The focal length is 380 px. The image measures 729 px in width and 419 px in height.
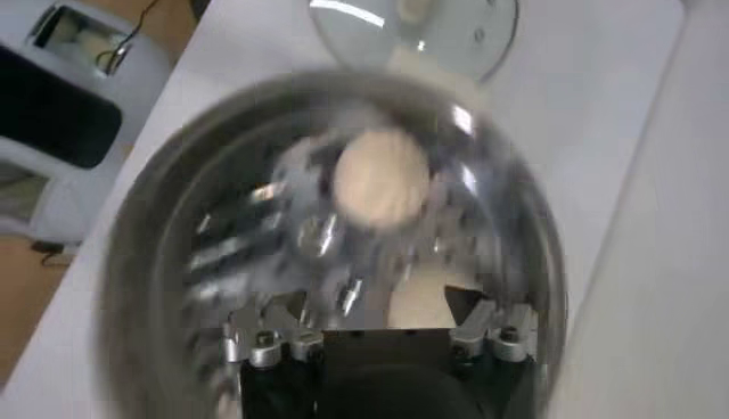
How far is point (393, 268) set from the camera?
305 mm

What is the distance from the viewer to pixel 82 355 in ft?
1.311

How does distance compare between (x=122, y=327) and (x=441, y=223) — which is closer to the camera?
(x=122, y=327)

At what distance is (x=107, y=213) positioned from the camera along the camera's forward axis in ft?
1.352

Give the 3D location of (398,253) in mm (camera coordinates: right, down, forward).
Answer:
(24, 32, 306)

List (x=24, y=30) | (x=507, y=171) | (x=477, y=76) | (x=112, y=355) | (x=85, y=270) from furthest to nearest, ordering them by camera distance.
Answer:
(x=24, y=30) → (x=477, y=76) → (x=85, y=270) → (x=507, y=171) → (x=112, y=355)

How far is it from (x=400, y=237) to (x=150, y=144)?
1.022 feet

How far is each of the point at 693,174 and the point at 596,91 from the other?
6.79 inches

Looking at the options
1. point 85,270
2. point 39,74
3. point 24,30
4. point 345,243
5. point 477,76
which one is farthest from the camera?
point 24,30

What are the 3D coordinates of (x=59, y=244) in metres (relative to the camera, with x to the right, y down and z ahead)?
(-0.755, 0.074, 0.914)

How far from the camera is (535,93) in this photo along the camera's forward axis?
50.4cm

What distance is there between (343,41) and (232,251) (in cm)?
30.2

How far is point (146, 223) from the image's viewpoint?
0.775 feet

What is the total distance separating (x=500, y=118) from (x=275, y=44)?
29.9cm

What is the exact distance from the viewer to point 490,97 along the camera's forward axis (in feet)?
1.619

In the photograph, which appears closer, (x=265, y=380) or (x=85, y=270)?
(x=265, y=380)

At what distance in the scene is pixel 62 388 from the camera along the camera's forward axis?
39.5cm

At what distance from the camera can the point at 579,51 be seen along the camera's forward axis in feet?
1.698

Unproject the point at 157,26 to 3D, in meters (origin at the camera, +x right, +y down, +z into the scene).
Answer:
(-0.619, -0.549, 1.099)

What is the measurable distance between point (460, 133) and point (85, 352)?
1.448 ft

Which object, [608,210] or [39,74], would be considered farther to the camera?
[39,74]

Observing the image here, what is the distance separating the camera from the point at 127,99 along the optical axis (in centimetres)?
90.3

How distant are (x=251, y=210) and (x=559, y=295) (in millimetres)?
232
